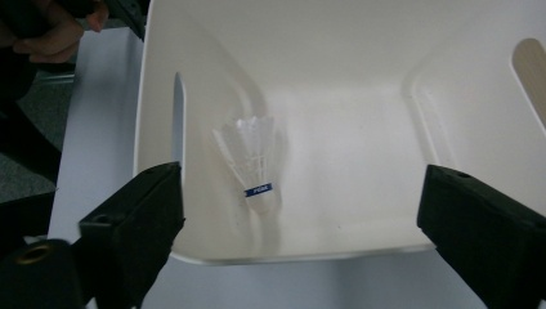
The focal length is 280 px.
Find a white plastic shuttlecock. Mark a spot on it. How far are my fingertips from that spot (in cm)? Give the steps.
Where the fingertips would meet: pixel (294, 170), depth ≈ 11.2 cm
White plastic shuttlecock: pixel (244, 138), depth ≈ 24.1 cm
Ahead = object depth − fingertip depth = 24.1 − 11.2 = 12.9 cm
Right of the fingertips ≈ -3.3 cm
Down from the fingertips ≈ -2.0 cm
Straight-line distance = √(ahead² + right² + down²) = √(12.9² + (-3.3)² + (-2.0)²) = 13.5 cm
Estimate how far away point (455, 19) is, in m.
0.238
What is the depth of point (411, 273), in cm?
24.3
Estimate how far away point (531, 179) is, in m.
0.197
